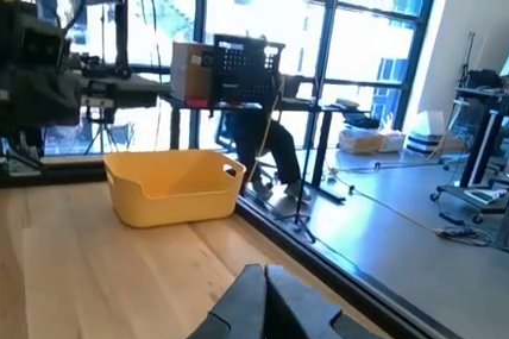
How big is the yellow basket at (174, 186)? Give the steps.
Real size: about 19.0 cm
Edge pixels: (110, 190), (239, 185)
Apparent size = sqrt((239 - 110)^2 + (190 - 185)^2) = 129 px
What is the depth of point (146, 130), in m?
3.14
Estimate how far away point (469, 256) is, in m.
2.58
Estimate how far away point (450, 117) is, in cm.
492.9
